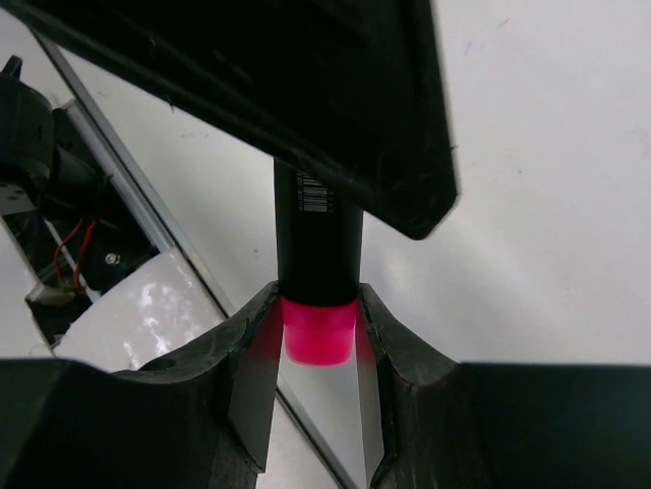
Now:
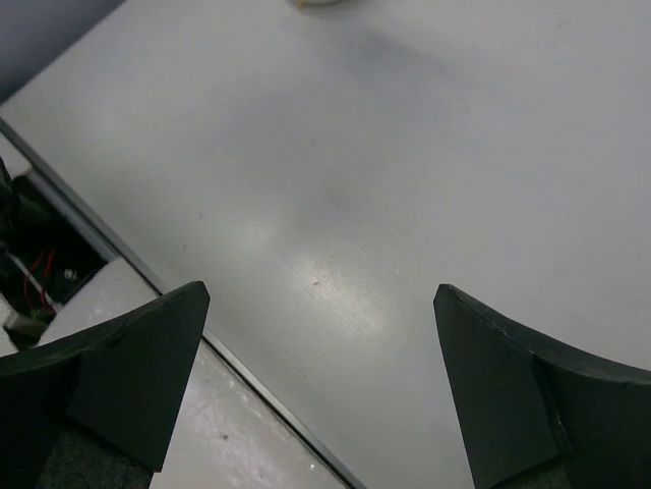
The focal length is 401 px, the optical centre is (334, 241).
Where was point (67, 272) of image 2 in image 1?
[109, 256]
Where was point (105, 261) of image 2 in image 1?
[155, 249]
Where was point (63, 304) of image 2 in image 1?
[101, 293]
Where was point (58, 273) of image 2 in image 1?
[97, 251]
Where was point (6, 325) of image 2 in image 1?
[29, 298]
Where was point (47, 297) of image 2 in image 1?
[81, 279]
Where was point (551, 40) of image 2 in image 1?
out of view
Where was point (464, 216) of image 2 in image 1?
[616, 299]
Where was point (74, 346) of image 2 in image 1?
on the gripper
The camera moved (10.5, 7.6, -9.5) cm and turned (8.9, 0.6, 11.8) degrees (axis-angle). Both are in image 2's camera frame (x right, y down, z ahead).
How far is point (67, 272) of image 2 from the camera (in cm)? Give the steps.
Match in image 1: (109, 256)
Lens distortion: small
Without the rotation = (109, 256) rotated by (-8.9, -0.6, -11.8) degrees = (112, 367)
Shift in y = 367 − 272 = 95 px
Pixels from centre = 367 − 241 = 126 px
Depth = (focal length × move down − pixels from centre × move ahead) / shift = (401 × 7.6 − 126 × (-9.5)) / 95 = (3047.6 − (-1197)) / 95 = 4244.6 / 95 = 44.7 cm
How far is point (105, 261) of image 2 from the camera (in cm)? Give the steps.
Match in image 1: (155, 249)
Lens distortion: small
Without the rotation = (155, 249) rotated by (-8.9, -0.6, -11.8) degrees = (158, 350)
Shift in y = 350 − 261 = 89 px
Pixels from centre = 350 − 241 = 109 px
Depth = (focal length × move down − pixels from centre × move ahead) / shift = (401 × 7.6 − 109 × (-9.5)) / 89 = (3047.6 − (-1035.5)) / 89 = 4083.1 / 89 = 45.9 cm
